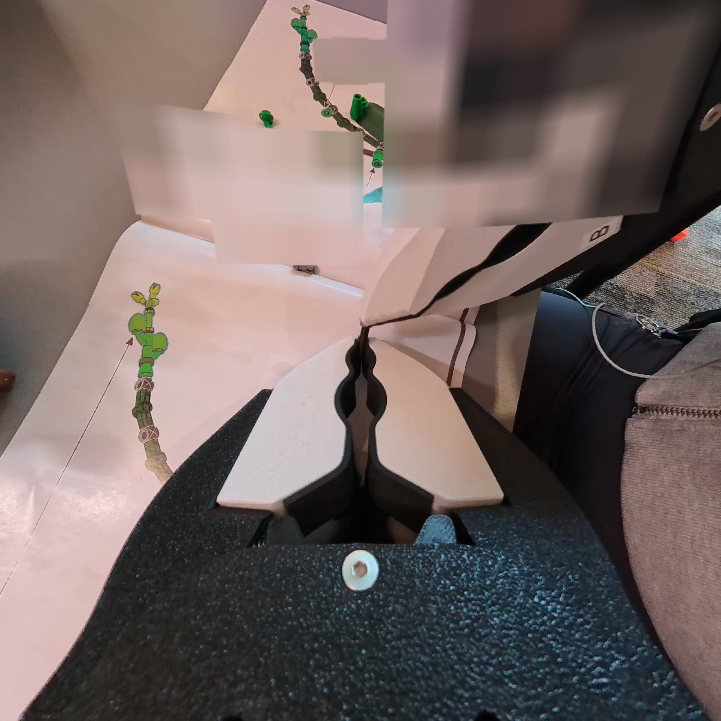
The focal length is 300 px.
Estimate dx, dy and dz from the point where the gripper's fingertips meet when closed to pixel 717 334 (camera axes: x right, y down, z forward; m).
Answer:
(0.243, -0.009, 0.062)

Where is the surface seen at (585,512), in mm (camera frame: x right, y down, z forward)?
(162, 110, 218)

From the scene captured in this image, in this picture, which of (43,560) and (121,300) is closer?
(43,560)

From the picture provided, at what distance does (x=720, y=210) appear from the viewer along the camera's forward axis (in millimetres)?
1154

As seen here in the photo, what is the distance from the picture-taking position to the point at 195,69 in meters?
0.18

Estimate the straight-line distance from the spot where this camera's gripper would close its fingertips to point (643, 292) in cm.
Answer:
132.7

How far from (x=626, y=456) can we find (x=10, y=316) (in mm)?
348

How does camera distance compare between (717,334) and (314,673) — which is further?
(717,334)

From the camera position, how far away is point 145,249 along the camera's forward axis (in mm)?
148

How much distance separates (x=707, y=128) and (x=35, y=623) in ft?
0.85

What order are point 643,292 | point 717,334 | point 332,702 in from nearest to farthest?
point 332,702
point 717,334
point 643,292

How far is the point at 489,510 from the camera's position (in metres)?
0.06

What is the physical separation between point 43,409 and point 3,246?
83mm

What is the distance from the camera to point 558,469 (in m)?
0.24

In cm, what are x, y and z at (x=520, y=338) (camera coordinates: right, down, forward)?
(8.4, -1.2, 16.0)

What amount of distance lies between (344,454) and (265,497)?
20 millimetres

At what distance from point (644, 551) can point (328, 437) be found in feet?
0.74

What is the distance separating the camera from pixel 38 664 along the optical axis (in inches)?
4.18

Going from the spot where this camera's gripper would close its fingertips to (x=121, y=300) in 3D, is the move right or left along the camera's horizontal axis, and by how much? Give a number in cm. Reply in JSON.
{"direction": "left", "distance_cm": 11.1}

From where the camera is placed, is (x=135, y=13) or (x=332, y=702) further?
(x=135, y=13)

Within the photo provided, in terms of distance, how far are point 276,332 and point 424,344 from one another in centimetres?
7.3

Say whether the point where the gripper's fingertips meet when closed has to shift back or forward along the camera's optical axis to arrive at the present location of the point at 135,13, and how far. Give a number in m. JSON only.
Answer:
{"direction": "forward", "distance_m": 0.041}

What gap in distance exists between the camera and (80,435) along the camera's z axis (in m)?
0.13

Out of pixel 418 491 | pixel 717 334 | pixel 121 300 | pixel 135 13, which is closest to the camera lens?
pixel 418 491

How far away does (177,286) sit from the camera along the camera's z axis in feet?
0.48

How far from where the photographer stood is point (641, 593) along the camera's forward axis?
0.18 m

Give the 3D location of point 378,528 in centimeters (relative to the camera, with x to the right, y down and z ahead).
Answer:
(0.8, 7.1, 12.9)
